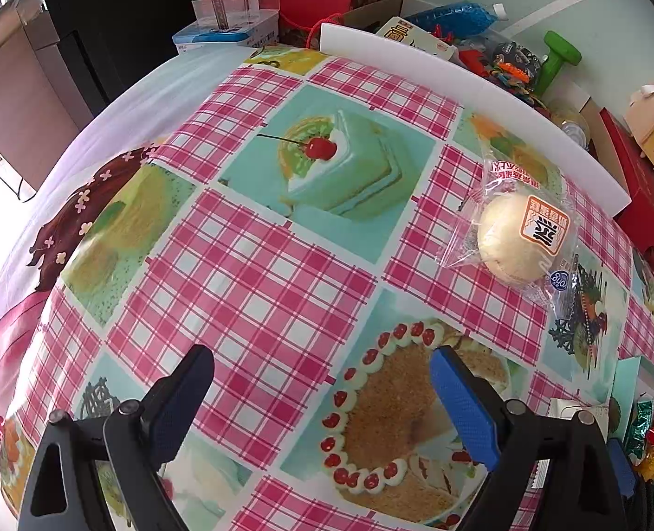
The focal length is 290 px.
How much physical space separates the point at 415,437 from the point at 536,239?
0.408 ft

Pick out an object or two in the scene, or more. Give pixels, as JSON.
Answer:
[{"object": "white packet", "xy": [561, 407]}, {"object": "snack box", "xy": [625, 376]}]

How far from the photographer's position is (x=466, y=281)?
16.3 cm

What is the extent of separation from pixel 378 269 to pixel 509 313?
96mm

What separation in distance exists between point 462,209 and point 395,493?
0.586ft

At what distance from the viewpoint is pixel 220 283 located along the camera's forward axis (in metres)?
0.152

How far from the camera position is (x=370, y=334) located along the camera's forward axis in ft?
0.484

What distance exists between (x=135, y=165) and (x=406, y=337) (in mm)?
232

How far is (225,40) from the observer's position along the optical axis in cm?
28.5

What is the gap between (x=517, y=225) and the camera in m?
0.128

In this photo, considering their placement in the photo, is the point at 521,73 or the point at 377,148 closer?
the point at 377,148

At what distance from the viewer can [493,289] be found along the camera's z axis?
163mm

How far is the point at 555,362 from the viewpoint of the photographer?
5.77 inches

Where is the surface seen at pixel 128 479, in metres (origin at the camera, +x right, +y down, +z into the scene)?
(-0.043, 0.047, 0.037)

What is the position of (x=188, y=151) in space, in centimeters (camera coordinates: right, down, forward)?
(-10.2, -8.5, 18.1)

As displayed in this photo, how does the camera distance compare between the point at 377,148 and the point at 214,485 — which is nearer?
the point at 214,485

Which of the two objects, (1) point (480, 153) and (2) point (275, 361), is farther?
(1) point (480, 153)

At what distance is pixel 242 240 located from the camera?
0.163 m
